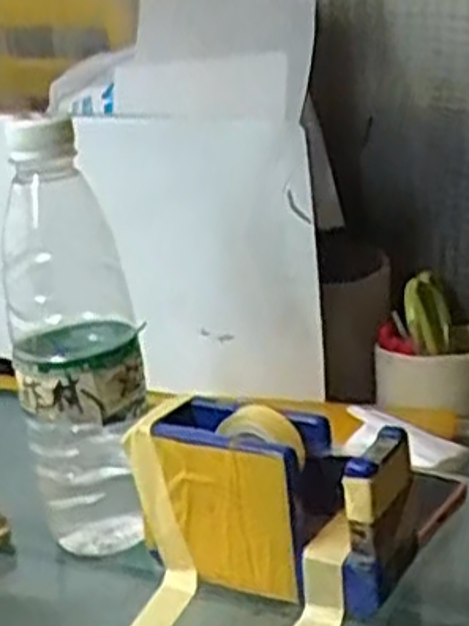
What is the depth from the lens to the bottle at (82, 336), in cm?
53.3
